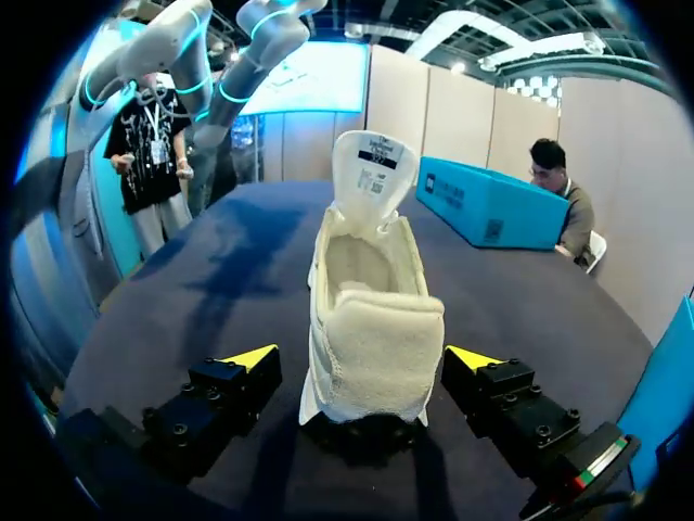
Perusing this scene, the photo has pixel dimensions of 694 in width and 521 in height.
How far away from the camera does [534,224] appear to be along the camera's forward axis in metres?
0.400

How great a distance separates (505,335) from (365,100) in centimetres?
187.9

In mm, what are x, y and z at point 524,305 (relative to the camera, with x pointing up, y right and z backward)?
(-54, 229, -261)

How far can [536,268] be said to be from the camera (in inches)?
13.99

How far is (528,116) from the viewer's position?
4.919ft

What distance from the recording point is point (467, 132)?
6.135ft

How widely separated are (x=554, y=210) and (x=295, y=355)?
0.593 metres

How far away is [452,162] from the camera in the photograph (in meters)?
0.657

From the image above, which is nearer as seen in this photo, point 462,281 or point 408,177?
point 408,177

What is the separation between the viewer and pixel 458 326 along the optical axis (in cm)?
23.1

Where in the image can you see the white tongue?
[374, 175]

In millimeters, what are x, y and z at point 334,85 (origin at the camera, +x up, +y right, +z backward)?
(1375, -209, -1318)

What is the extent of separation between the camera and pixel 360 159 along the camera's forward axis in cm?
17.5

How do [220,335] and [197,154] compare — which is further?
[197,154]

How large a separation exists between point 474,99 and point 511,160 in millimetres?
754

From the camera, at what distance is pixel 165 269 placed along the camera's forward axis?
27.4cm

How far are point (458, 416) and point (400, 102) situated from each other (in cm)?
216.3

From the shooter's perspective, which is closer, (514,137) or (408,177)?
(408,177)
